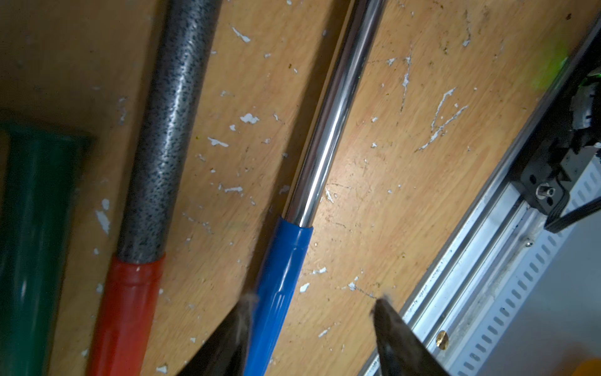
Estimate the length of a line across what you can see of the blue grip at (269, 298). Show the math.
Physical size ≈ 2.2 cm
Edge pixels: (258, 295), (289, 305)
Size in pixels = √((289 - 258)² + (305 - 295)²) = 33 px
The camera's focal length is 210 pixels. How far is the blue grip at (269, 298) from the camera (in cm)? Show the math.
Depth = focal length · physical size / size in pixels = 210 · 2.2 / 33 = 14.0 cm
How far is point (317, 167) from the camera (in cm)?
13.4
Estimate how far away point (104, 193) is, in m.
0.123
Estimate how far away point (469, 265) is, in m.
0.206
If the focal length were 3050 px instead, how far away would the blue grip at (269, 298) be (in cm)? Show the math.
Depth = focal length · physical size / size in pixels = 3050 · 2.2 / 33 = 203.3 cm
